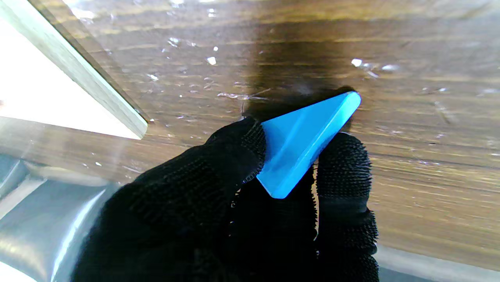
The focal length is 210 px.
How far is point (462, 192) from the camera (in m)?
0.107
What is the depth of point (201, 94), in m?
0.091
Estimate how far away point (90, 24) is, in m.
0.072
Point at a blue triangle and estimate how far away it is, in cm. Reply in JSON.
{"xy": [301, 131], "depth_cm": 8.8}
